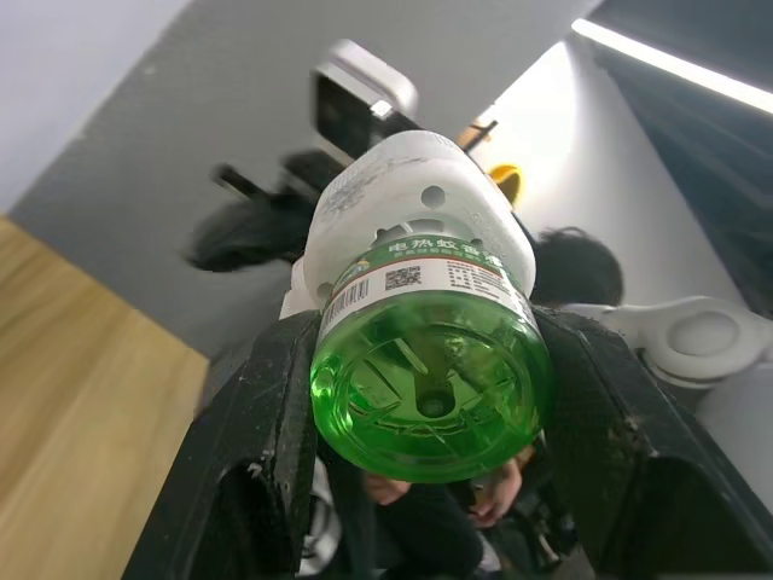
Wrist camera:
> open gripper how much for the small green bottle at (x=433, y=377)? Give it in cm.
4.0 centimeters
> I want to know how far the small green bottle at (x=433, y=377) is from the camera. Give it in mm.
83 millimeters
